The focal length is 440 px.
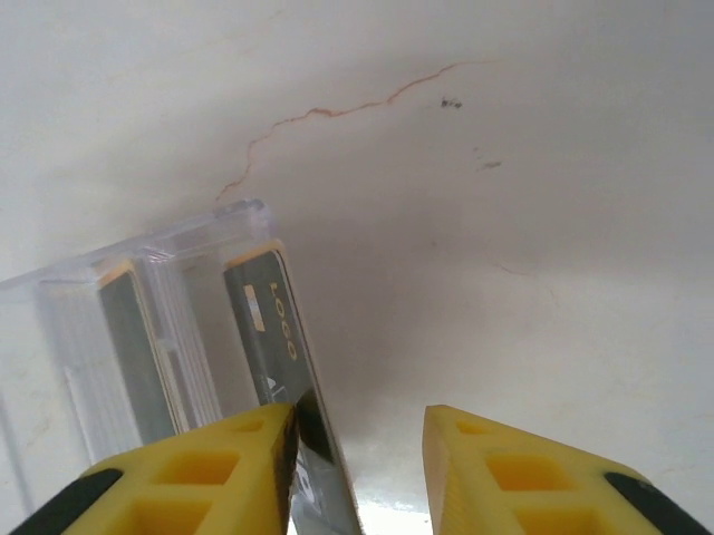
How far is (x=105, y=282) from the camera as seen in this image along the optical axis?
6.14 inches

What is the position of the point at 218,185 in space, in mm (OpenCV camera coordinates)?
(-48, -29, 154)

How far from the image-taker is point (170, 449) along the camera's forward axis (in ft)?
0.229

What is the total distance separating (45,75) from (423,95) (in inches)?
5.44

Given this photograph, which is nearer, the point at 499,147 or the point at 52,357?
the point at 499,147

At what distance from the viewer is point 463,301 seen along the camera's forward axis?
0.477 ft

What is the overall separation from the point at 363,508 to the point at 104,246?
0.134 m

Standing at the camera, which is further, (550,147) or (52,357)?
(52,357)

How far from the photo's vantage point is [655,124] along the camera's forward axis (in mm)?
133

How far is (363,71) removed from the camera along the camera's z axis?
144 mm

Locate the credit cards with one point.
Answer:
[273,328]

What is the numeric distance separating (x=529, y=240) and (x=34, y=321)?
18.5cm

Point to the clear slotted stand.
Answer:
[169, 262]

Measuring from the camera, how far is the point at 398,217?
0.146 meters

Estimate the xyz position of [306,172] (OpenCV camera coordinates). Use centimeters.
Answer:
(-1.7, -3.2, 14.9)

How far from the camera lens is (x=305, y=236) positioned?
15.1cm

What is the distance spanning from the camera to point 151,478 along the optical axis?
0.204 ft

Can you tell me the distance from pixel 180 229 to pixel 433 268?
0.296ft
